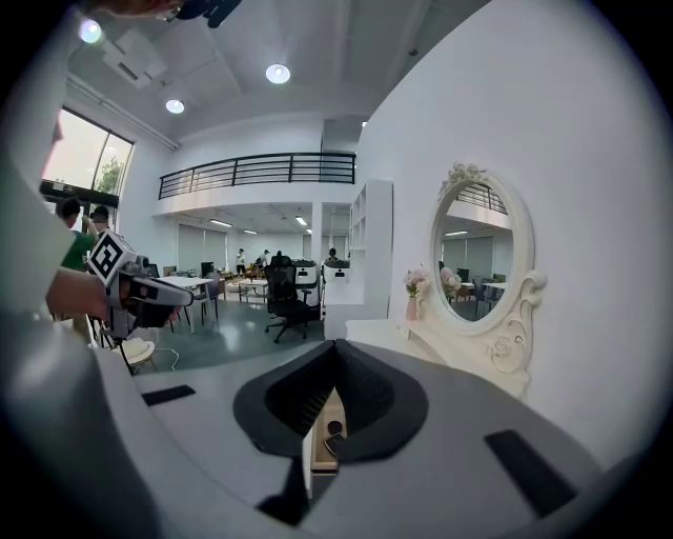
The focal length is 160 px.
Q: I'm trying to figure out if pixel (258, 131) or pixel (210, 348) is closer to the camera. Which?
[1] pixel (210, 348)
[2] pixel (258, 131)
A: 1
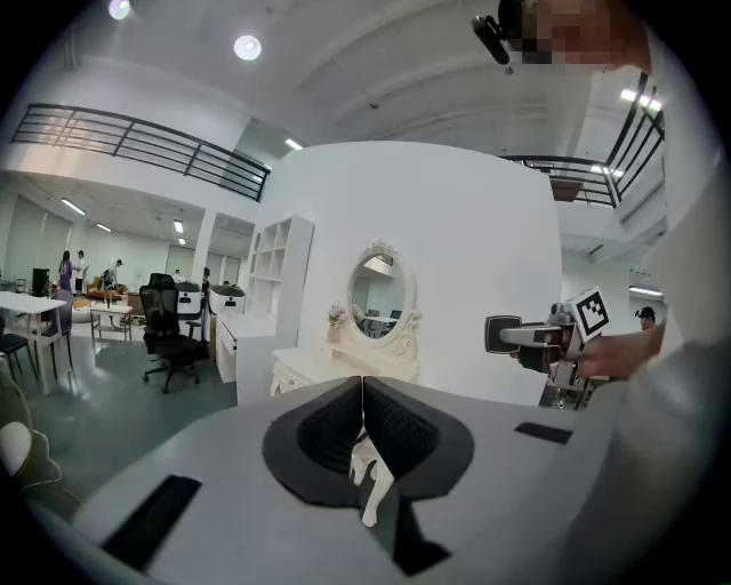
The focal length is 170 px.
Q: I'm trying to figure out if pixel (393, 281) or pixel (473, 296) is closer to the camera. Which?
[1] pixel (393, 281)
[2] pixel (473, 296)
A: 2
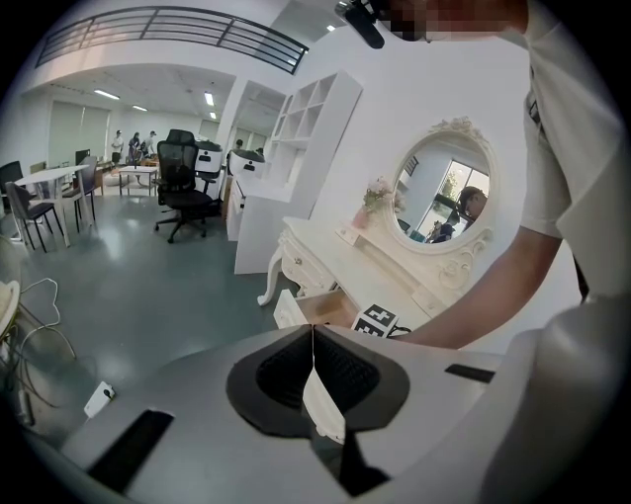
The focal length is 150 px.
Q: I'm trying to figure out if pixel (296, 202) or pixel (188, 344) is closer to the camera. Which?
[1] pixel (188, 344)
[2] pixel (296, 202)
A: 1
